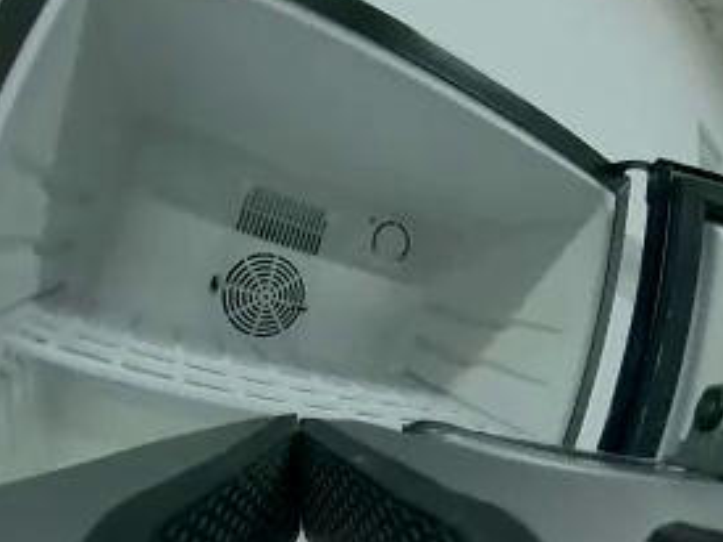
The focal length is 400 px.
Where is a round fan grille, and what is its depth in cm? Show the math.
Position in the image: (256, 301)
Endpoints: (250, 257), (276, 334)
Span in pixels = √((276 - 250)² + (334 - 257)²) = 81 px
Physical span ≈ 7.8 cm
Depth = focal length × physical span / span in pixels = 400 × 7.8 / 81 = 38.5 cm
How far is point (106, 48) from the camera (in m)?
0.21
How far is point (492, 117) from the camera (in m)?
0.21
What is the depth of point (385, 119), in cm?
23.9
